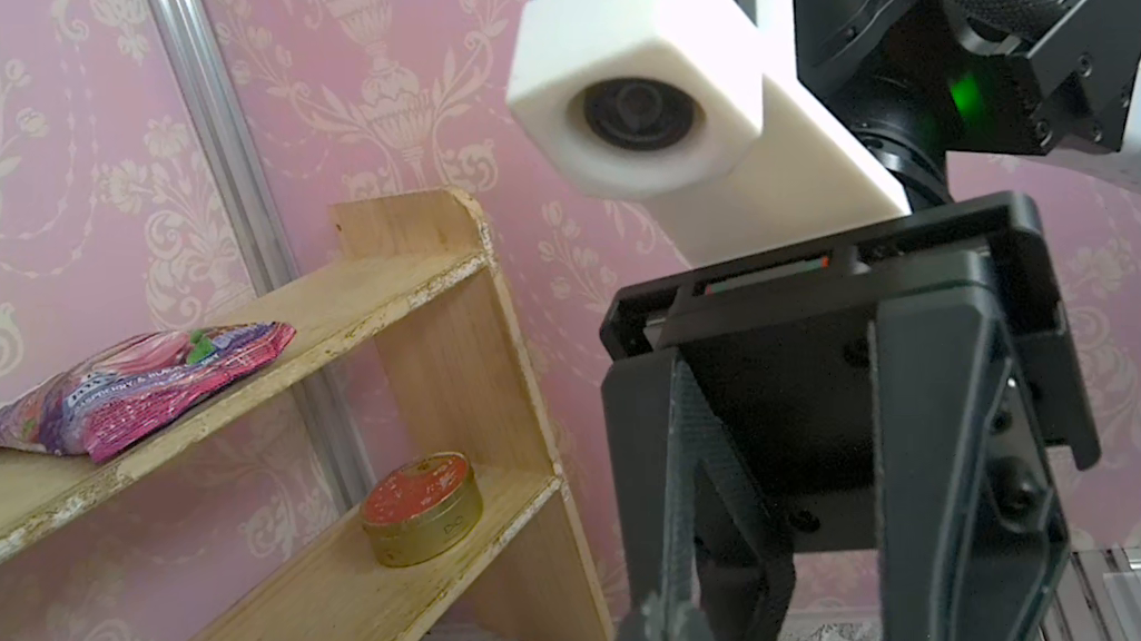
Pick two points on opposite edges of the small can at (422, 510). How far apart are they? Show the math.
Physical size: about 8.4 cm
Edges: (404, 467), (441, 552)
Size in the image = sqrt((441 - 404)^2 + (552 - 467)^2) = 93 px
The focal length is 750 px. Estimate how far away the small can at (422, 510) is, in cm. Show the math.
Depth = focal length * physical size / size in the image = 750 * 8.4 / 93 = 67.7 cm
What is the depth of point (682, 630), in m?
0.086
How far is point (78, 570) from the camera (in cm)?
61.0
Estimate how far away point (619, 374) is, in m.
0.163
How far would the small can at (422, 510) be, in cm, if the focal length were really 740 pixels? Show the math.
Depth = focal length * physical size / size in the image = 740 * 8.4 / 93 = 66.8 cm
